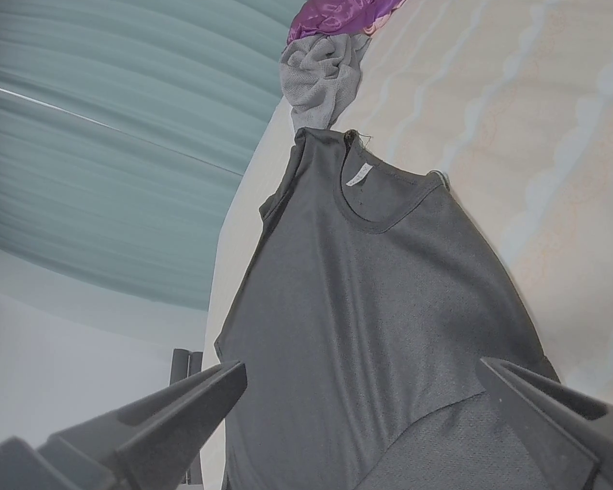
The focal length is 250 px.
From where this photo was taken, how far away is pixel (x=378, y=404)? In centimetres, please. Around 14.7 cm
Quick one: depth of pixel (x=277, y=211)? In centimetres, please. Around 46.5 cm
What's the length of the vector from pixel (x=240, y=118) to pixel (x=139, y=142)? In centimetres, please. Around 72.8 cm
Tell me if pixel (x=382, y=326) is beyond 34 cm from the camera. No
